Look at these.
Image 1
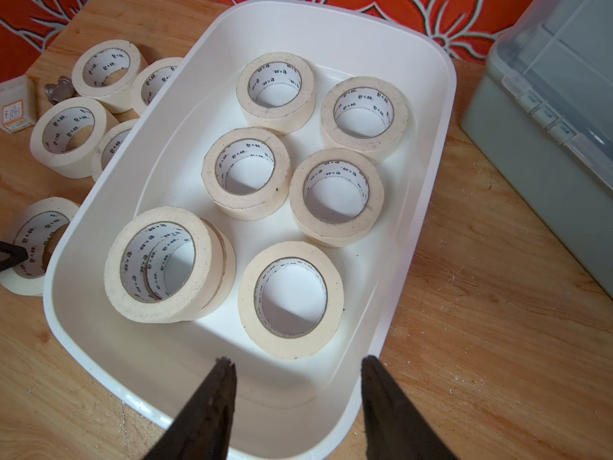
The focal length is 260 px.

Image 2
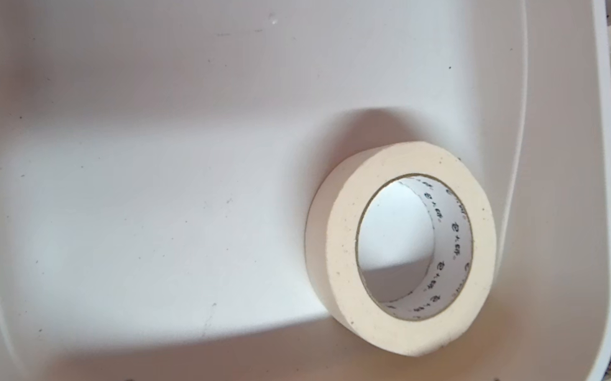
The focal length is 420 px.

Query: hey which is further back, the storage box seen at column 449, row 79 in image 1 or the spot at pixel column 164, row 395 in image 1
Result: storage box seen at column 449, row 79 in image 1
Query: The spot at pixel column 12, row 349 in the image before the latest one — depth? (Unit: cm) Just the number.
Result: 31
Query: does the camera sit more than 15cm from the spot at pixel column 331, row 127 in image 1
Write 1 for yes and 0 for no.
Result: 1
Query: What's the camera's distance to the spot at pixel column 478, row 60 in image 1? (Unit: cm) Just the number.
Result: 43
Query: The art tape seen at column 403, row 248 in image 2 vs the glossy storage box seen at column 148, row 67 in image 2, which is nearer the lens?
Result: glossy storage box
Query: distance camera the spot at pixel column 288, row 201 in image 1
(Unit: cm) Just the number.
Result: 35
